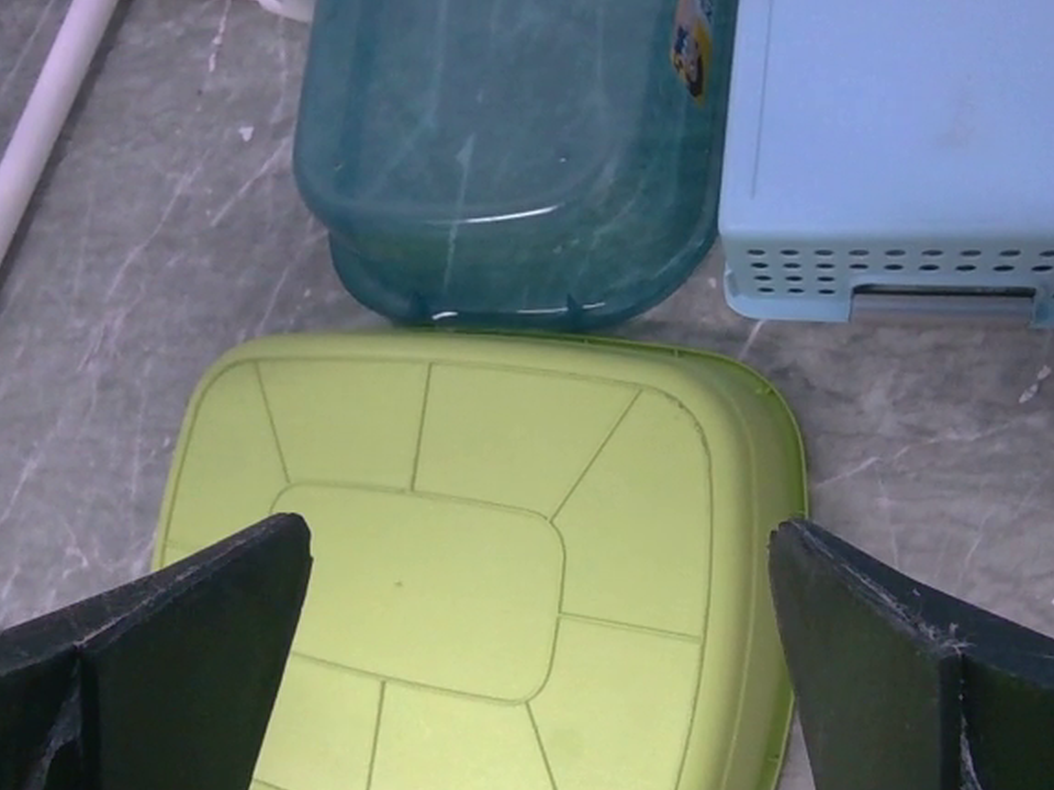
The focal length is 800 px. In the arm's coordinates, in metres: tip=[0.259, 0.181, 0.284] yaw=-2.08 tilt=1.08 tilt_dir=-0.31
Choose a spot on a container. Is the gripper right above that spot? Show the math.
Container: at (507, 135)
Where the gripper would land: (728, 556)
Error right in the image ≈ -0.136 m
Error up in the image ≈ 0.256 m
Image right, in the arm's axes = (cos(yaw), sin(yaw)) = (cos(-2.08), sin(-2.08)) = (-0.487, -0.873)
Image up, in the arm's axes = (-sin(yaw), cos(yaw)) = (0.873, -0.487)
Move = error right * image right + error up * image up = -0.136 * (-0.487, -0.873) + 0.256 * (0.873, -0.487) = (0.290, -0.006) m
Target = tip + move = (0.259, 0.181) + (0.290, -0.006) = (0.549, 0.175) m
Distance to move = sqrt(0.290^2 + (-0.006)^2) = 0.290 m
Lined up (within 0.02 m)? 0.290 >= 0.02, so no
